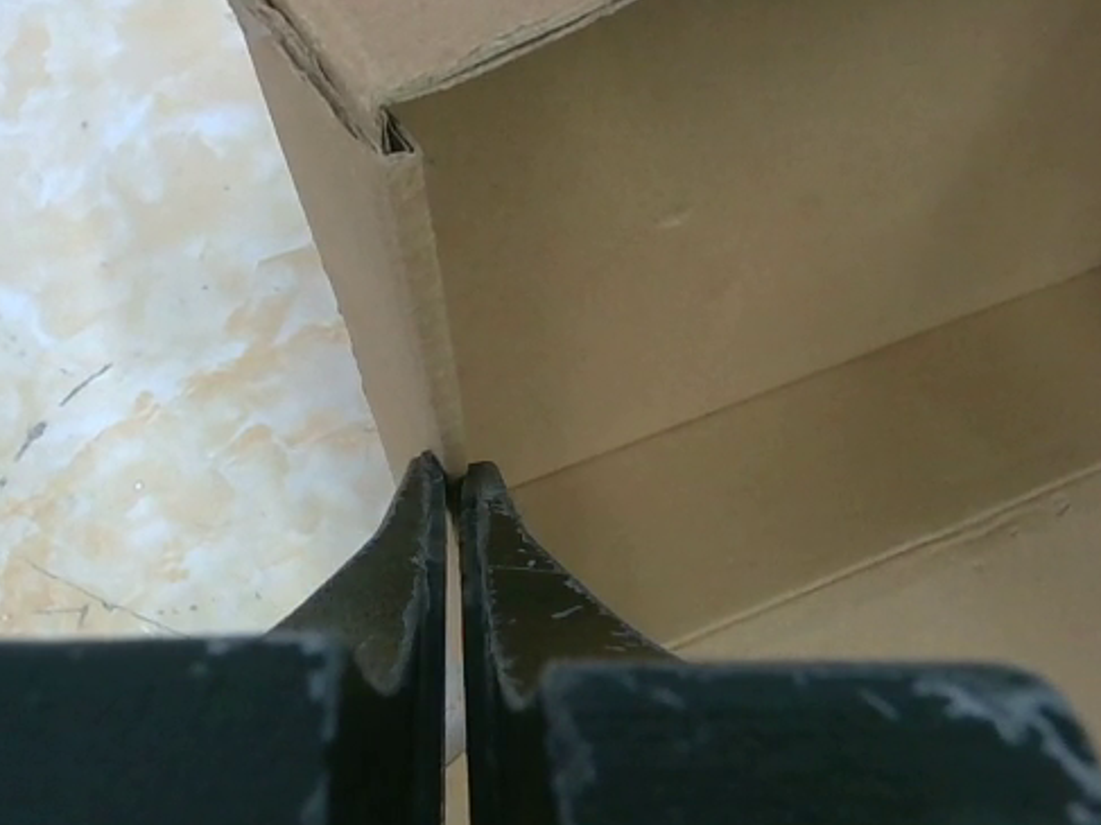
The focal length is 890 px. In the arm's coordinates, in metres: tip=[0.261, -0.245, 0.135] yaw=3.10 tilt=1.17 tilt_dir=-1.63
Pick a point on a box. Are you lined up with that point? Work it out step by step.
Box: pixel (731, 161)
Where the gripper would land, going straight down: (459, 555)
Error right in the picture ≈ 0.061 m
Error up in the picture ≈ 0.079 m
Picture right, in the arm's axes = (cos(yaw), sin(yaw)) = (cos(3.10), sin(3.10)) = (-0.999, 0.042)
Picture up, in the arm's axes = (-sin(yaw), cos(yaw)) = (-0.042, -0.999)
Move = error right × picture right + error up × picture up = 0.061 × (-0.999, 0.042) + 0.079 × (-0.042, -0.999) = (-0.064, -0.076) m
New position = tip + move = (0.261, -0.245) + (-0.064, -0.076) = (0.197, -0.321) m
Distance to move = √((-0.064)² + (-0.076)²) = 0.099 m
Lined up (within 0.02 m)? 0.099 ≥ 0.02, so no
